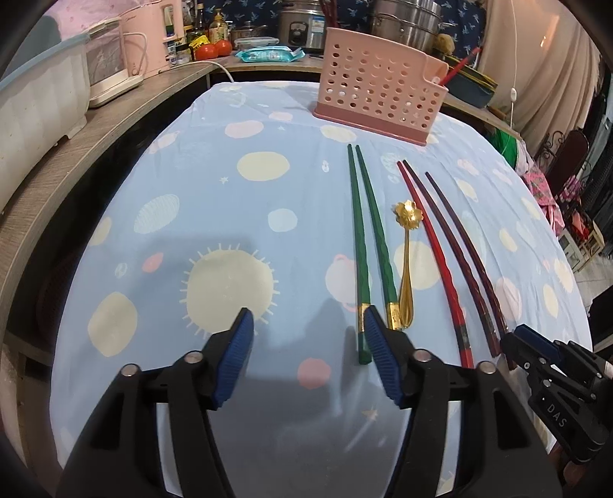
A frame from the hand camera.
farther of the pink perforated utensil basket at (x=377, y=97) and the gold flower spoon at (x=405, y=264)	pink perforated utensil basket
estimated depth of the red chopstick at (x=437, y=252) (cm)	18.4
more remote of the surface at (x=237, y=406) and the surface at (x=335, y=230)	surface at (x=335, y=230)
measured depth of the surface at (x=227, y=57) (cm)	61.4
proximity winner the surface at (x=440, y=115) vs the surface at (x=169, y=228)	surface at (x=169, y=228)
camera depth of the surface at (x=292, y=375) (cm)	12.3
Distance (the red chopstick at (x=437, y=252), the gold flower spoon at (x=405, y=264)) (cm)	3.7
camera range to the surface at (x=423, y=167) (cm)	26.6
